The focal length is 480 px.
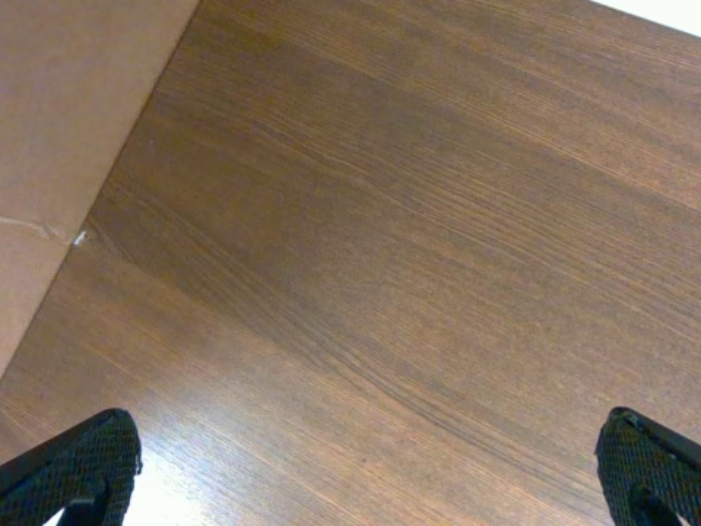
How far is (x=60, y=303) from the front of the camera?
51.7 centimetres

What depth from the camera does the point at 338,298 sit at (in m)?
0.451

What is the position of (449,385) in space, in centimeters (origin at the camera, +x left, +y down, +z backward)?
(-8.8, 10.9, -41.8)

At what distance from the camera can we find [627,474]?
0.083 meters

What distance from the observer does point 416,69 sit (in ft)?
1.526

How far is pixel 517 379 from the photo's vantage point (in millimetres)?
406

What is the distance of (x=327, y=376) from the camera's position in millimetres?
443

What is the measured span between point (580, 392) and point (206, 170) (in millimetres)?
416

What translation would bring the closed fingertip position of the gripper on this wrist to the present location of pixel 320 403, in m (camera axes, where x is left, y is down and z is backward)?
(0.031, 0.097, -0.346)

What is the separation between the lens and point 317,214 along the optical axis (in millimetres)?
467

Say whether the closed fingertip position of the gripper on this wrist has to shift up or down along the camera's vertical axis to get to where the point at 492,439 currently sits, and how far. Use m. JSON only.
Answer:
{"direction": "down", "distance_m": 0.119}

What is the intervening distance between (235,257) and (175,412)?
0.162 m

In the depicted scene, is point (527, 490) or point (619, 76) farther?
point (619, 76)

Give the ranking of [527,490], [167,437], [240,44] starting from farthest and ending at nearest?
[240,44] > [167,437] > [527,490]

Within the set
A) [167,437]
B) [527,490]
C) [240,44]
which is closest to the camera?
[527,490]

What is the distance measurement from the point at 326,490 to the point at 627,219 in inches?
14.23

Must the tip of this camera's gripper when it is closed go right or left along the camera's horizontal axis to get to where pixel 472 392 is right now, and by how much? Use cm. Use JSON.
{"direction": "right", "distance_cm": 10.4}

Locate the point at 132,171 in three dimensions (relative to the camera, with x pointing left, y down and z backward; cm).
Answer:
(23.4, -9.8, -52.0)

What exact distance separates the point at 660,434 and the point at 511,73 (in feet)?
1.429

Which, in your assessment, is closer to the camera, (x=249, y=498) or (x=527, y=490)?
(x=527, y=490)

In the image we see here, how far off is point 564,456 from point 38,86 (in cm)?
56.2

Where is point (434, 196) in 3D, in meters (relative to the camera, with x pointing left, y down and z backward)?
(-0.079, -0.062, -0.444)

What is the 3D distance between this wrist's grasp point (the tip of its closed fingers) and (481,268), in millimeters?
351

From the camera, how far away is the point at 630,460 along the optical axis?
0.269ft

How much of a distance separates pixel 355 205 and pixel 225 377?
209mm

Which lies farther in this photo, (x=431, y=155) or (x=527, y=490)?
(x=431, y=155)

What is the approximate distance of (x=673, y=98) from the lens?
408mm
